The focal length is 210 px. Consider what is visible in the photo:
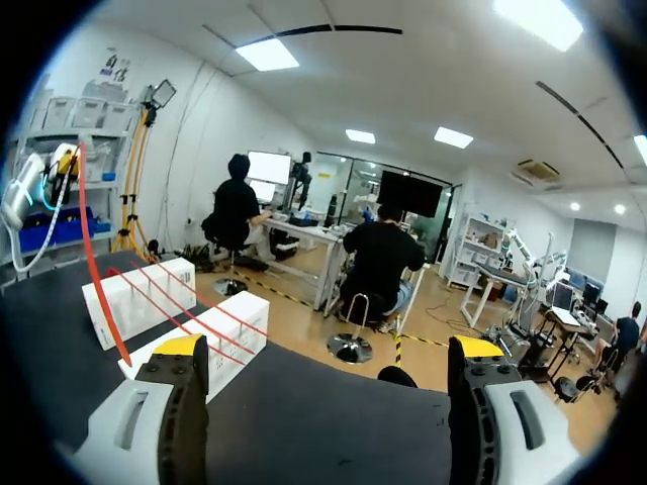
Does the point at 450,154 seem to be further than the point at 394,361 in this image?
Yes

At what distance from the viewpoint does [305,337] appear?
1.587 m

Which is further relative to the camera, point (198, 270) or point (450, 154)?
point (450, 154)

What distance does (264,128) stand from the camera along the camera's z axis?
135.21 inches

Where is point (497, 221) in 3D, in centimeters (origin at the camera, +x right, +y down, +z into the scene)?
(356.7, -53.2, 344.3)

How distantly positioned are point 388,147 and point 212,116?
3.688 meters

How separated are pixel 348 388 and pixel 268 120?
4.270 meters

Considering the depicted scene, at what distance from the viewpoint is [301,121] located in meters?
4.057

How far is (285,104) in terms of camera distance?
10.589 feet

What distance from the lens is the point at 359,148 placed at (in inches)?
200.15

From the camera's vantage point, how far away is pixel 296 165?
313.5 cm

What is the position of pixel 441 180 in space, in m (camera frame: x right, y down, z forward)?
(2.865, -1.700, 4.720)

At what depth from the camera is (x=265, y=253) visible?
7.893ft

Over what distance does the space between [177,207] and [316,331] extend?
2.309 meters

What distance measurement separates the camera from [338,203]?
5493 mm

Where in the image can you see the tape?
[186, 311]

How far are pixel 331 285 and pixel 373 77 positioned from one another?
244.1 cm

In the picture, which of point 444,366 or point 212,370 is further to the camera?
point 444,366
